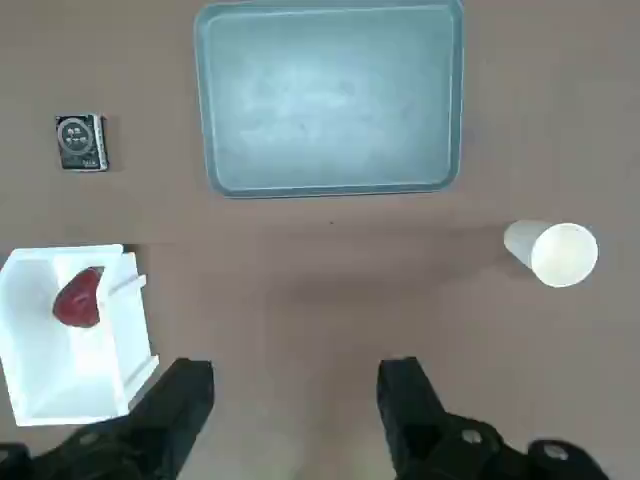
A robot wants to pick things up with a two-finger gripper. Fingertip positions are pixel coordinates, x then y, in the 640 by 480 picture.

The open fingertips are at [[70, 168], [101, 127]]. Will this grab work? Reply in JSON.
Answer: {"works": false, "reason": "finger_hits_object"}

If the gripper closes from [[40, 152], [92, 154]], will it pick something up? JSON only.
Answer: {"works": false, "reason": "finger_hits_object"}

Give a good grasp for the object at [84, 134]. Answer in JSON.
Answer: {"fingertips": [[56, 145], [115, 155]]}

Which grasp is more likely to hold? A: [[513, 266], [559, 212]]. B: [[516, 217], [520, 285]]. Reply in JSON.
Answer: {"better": "A", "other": "slips"}

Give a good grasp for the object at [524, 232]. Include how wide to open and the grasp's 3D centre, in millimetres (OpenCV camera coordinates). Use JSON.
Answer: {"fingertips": [[532, 280], [567, 217]], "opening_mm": 90, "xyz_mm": [289, 7, 491]}

